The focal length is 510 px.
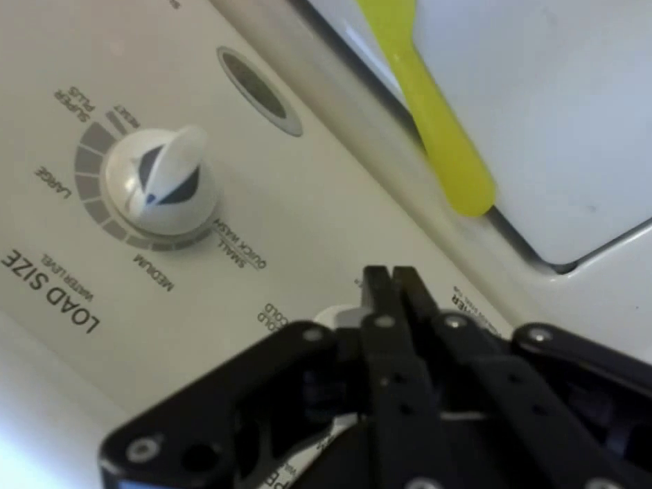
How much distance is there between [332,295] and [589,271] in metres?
0.152

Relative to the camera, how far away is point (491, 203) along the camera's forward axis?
0.262 metres

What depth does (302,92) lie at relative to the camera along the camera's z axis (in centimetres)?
24.9

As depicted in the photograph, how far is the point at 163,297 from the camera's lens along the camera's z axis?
0.172m

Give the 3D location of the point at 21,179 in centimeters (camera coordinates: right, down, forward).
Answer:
(-9.8, -2.1, 15.8)

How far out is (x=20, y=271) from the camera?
15.3 cm

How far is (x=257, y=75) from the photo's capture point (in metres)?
0.217

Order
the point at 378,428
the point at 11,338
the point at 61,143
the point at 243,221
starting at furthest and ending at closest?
1. the point at 243,221
2. the point at 61,143
3. the point at 11,338
4. the point at 378,428

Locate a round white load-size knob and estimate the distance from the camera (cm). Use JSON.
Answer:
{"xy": [162, 179], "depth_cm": 15.5}

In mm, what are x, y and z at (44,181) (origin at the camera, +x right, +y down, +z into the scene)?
(-92, -21, 161)

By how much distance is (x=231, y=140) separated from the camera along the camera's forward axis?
20.0 centimetres

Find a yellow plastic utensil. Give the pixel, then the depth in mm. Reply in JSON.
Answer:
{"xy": [443, 133], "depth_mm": 249}

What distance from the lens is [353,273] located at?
21.6 cm

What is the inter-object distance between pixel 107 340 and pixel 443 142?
0.175 metres

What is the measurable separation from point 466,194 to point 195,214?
144mm

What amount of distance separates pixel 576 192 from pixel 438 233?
0.222 feet

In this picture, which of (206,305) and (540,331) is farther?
(206,305)

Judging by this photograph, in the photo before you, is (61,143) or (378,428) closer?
(378,428)

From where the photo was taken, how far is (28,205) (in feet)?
0.516
